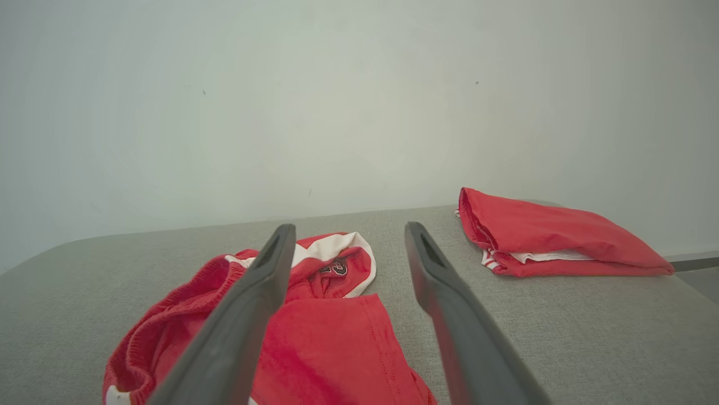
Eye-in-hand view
camera range to the surface at 513,299 (inches) ... 10.9
the surface at 456,237 camera distance (inches) ... 15.3
which nearer the surface at 439,309 vs the surface at 649,257 ... surface at 439,309
the surface at 512,253 depth from viewpoint (inches) ... 12.4
range to the surface at 82,260 (inches) ... 16.6
straight-line distance the surface at 512,253 to the surface at 82,260 (inches) ... 24.8
sensor-to-surface at 385,162 distance (inches) ... 24.4
